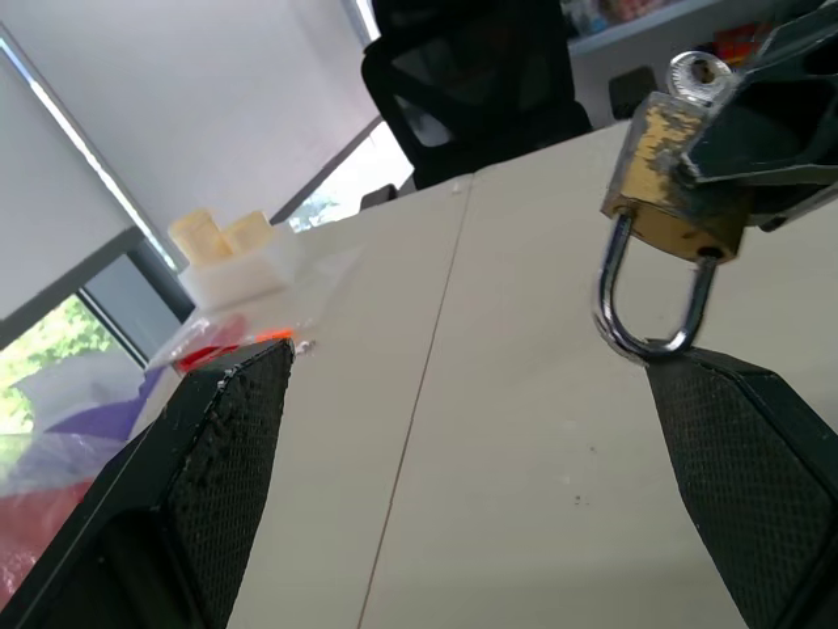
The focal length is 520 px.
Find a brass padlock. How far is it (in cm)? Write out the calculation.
Pixel: (697, 223)
Endpoints: (602, 210), (737, 255)
Size in pixels = sqrt((737 - 602)^2 + (255 - 210)^2) = 142 px
Real size: about 2.4 cm
Distance = focal length * real size / size in pixels = 520 * 2.4 / 142 = 8.8 cm
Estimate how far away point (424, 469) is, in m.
0.290
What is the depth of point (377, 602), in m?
0.236
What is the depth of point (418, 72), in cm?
109.3
